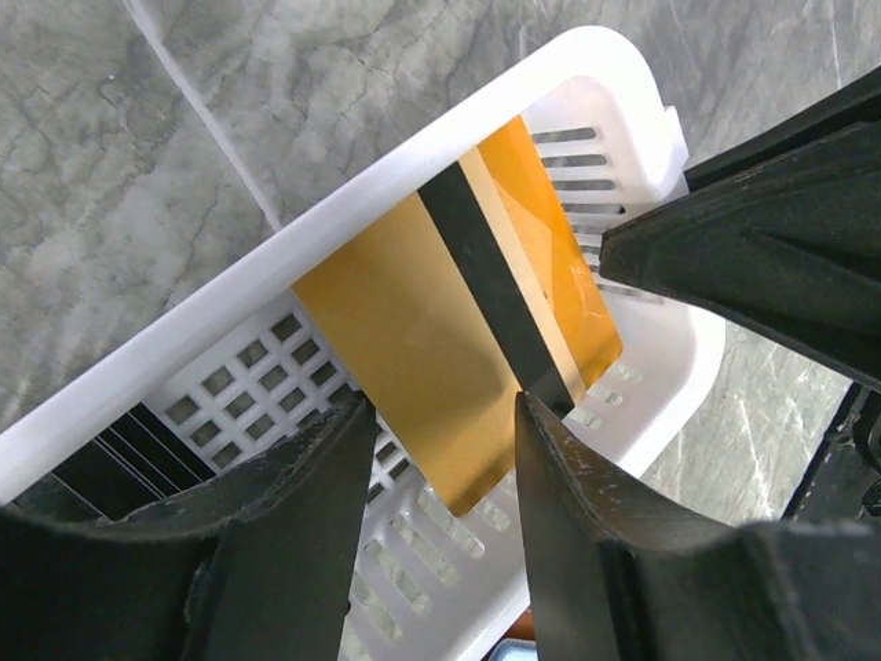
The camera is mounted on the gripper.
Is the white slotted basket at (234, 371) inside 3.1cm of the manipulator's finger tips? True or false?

False

